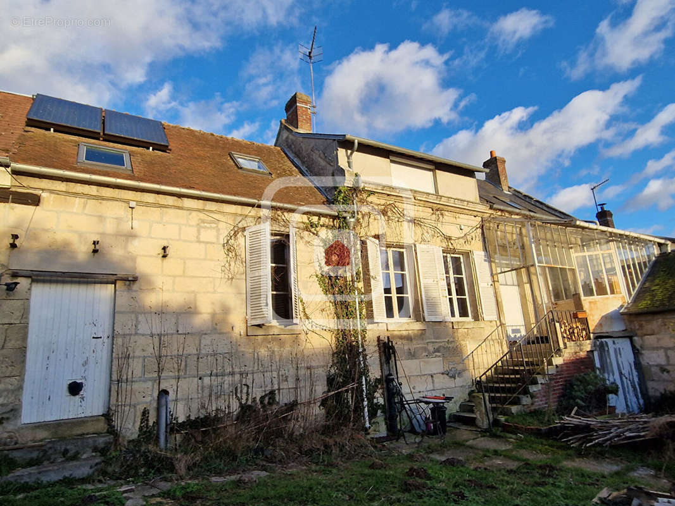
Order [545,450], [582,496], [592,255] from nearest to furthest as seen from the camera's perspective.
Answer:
1. [582,496]
2. [545,450]
3. [592,255]

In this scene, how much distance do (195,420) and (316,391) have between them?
2.05m

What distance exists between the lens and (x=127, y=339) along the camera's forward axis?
5.83 metres

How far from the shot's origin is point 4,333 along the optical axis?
516cm

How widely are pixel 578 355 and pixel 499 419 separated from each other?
2602 millimetres

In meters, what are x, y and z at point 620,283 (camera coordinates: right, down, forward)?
(7.45, 0.79, 10.75)

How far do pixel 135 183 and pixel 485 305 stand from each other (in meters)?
7.68

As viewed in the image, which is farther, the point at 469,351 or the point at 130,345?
the point at 469,351

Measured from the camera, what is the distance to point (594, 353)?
9.04m

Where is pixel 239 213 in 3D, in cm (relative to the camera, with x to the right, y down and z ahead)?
(-172, -70, 718)

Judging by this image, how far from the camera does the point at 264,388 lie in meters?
6.64

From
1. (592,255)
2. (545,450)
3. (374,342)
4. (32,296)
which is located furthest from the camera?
(592,255)

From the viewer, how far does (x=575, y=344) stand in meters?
8.78

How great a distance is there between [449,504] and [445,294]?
525cm

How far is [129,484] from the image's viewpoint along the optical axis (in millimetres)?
4836

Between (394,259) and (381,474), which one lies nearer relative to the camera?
(381,474)

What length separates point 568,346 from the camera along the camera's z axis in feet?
28.5

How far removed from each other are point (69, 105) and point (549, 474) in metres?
10.7

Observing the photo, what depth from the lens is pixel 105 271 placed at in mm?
5902

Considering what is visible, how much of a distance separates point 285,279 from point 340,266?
115 centimetres

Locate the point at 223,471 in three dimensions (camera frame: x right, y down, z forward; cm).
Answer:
(-149, 286, 533)

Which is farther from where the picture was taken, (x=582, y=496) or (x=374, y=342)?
(x=374, y=342)

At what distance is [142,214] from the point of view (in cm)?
636
